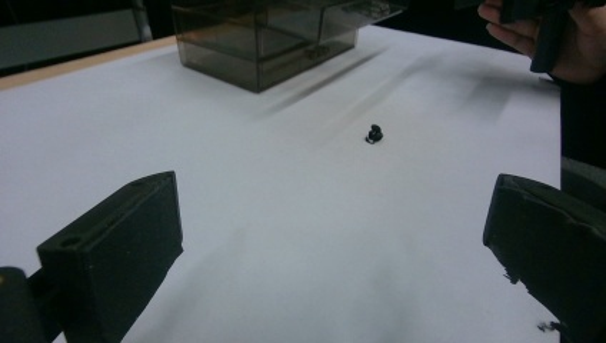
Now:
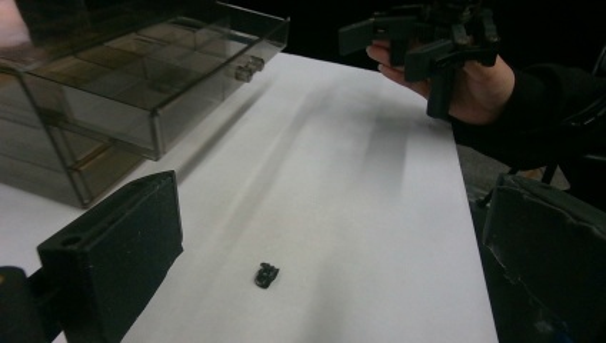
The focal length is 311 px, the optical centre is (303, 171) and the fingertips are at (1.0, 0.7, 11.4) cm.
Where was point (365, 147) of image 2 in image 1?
[467, 93]
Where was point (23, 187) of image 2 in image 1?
[224, 79]
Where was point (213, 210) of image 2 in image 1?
[337, 105]
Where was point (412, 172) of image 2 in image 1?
[510, 112]
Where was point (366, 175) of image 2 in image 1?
[465, 108]
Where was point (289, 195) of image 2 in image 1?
[395, 106]
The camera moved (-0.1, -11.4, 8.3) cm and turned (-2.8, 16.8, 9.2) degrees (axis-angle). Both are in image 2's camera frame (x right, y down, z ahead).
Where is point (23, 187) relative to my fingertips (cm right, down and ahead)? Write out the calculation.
Same point in image 1: (224, 79)
Lens distortion: small
Without the rotation = (224, 79) rotated by (2.8, -16.8, -9.2) degrees = (95, 72)
Disparity in y = 72 − 187 = -115 px
Pixels from centre = 72 − 171 = -99 px
Depth = (focal length × move down − pixels from centre × move ahead) ÷ disparity = (311 × (-11.4) − (-99) × 8.3) ÷ (-115) = (-3545.4 − (-821.7)) ÷ (-115) = -2723.7 ÷ (-115) = 23.7 cm
Right of the camera ≈ -21.5 cm
Down from the camera ≈ 1.2 cm
From the fingertips = (right, down, depth) − fingertips = (-21.5, 1.2, 23.7) − (1.0, 0.7, 11.4) = (-22.5, 0.5, 12.3) cm
Would closing now pinch that exact spot? no
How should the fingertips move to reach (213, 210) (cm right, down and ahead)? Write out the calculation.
Same point in image 1: (337, 105)
Lens distortion: small
Without the rotation = (337, 105) rotated by (2.8, -16.8, -9.2) degrees = (233, 90)
Disparity in y = 90 − 210 = -120 px
Pixels from centre = 90 − 171 = -81 px
Depth = (focal length × move down − pixels from centre × move ahead) ÷ disparity = (311 × (-11.4) − (-81) × 8.3) ÷ (-120) = (-3545.4 − (-672.3)) ÷ (-120) = -2873.1 ÷ (-120) = 23.9 cm
Right of the camera = (x − centre x) × depth ÷ focal length = (213 − 303) × 23.9 ÷ 311 = -6.9 cm
Down from the camera = (y − centre y) × depth ÷ focal length = (210 − 171) × 23.9 ÷ 311 = 3.0 cm
From the fingertips = (right, down, depth) − fingertips = (-6.9, 3.0, 23.9) − (1.0, 0.7, 11.4) = (-7.9, 2.3, 12.5) cm
Would closing now pinch that exact spot? no
